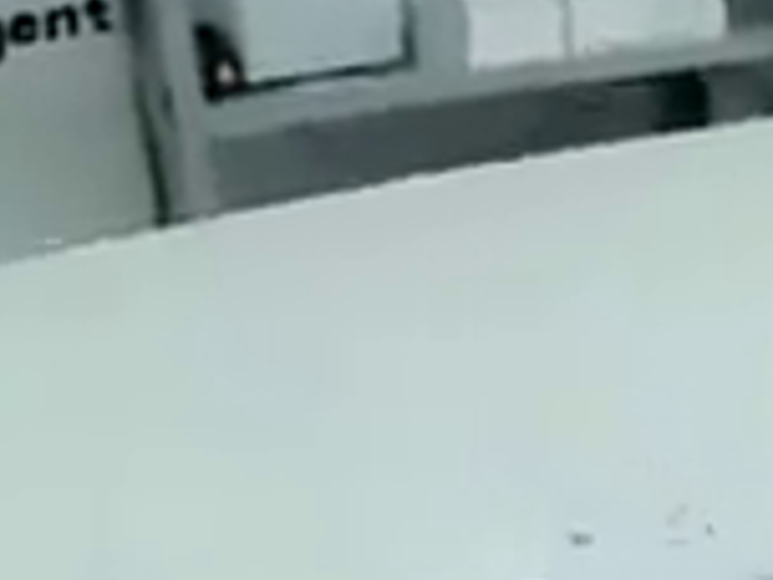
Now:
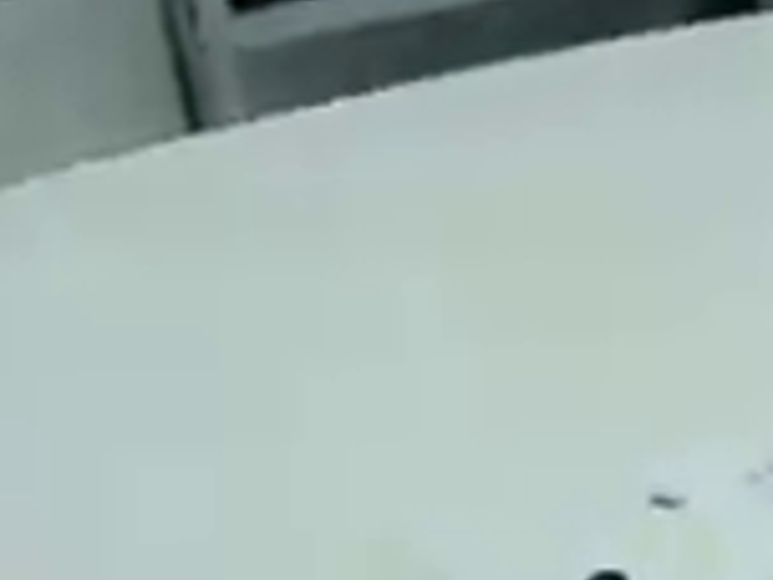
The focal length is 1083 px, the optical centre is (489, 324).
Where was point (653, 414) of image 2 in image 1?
[571, 477]
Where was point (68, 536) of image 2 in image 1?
[92, 558]
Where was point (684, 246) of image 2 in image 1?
[607, 342]
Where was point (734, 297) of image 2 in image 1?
[646, 386]
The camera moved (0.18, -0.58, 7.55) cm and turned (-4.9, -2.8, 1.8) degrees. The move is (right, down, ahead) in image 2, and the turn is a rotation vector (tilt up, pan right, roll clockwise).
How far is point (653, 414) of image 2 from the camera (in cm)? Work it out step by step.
In image 1: (571, 477)
Lens distortion: small
Without the rotation = (571, 477) rotated by (4.9, 2.8, -1.8) degrees = (627, 380)
Shift in y = 380 − 414 = -34 px
Pixels from centre = 380 − 324 = 56 px
Depth = (focal length × move down − pixels from centre × move ahead) / shift = (1083 × (-0.58) − 56 × 7.55) / (-34) = (-628.14 − 422.8) / (-34) = -1050.94 / (-34) = 30.9 cm
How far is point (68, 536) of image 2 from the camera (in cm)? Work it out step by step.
In image 1: (92, 558)
Lens distortion: too large to triangulate
Estimated depth ≈ 28.8 cm
